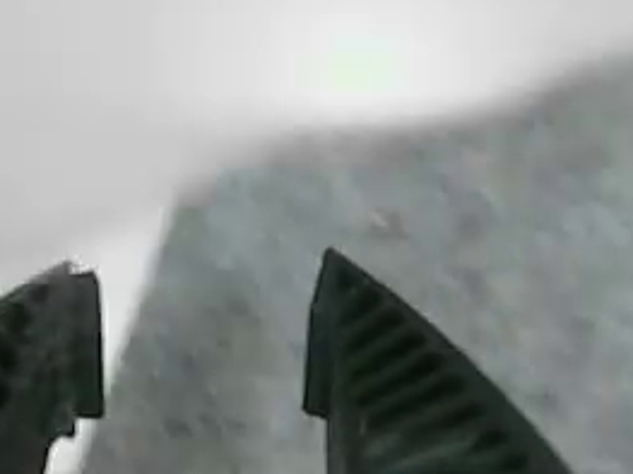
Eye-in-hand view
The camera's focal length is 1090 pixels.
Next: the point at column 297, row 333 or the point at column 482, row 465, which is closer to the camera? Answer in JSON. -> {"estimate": "point at column 482, row 465"}
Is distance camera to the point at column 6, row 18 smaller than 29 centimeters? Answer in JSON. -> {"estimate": true}
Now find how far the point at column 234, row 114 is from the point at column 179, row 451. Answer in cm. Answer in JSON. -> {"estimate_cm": 5.1}
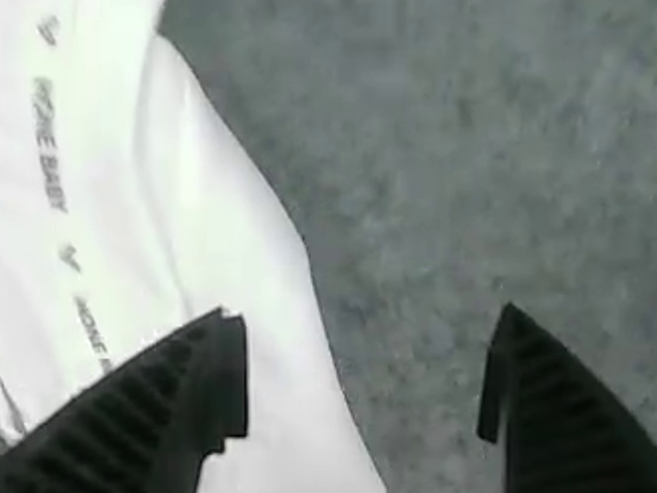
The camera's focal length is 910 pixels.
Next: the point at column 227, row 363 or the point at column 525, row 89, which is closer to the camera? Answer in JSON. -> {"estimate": "point at column 227, row 363"}
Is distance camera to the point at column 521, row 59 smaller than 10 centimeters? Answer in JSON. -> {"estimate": false}
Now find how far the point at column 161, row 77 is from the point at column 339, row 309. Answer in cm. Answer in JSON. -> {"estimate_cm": 7.5}
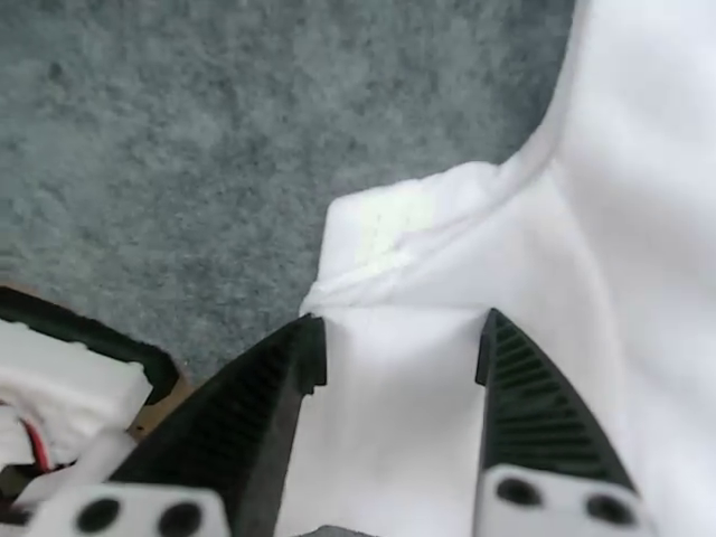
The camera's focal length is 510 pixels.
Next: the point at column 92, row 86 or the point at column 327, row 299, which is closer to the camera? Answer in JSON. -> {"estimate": "point at column 92, row 86"}
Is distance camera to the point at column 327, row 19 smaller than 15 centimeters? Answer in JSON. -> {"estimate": true}
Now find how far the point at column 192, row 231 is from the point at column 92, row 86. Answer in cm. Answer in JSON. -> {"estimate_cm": 3.5}
